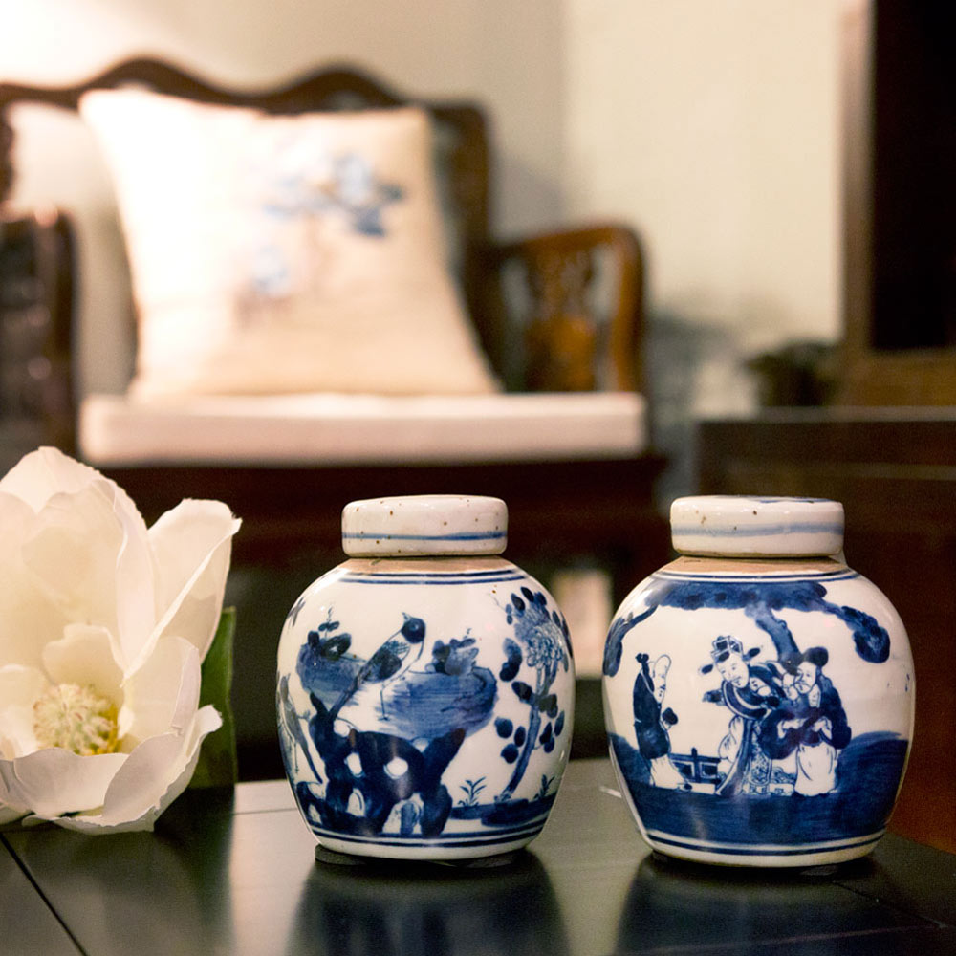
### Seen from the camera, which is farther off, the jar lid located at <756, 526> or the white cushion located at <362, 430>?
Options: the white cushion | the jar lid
the white cushion

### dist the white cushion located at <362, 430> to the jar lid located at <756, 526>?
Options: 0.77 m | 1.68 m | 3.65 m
1.68 m

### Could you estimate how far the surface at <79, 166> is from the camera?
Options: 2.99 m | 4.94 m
2.99 m

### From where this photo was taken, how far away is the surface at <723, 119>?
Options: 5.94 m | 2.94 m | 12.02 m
2.94 m

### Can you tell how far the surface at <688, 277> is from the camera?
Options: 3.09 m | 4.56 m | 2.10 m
3.09 m

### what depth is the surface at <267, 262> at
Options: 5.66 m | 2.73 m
2.73 m

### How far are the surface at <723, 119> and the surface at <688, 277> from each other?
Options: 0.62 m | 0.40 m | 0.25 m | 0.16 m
0.25 m

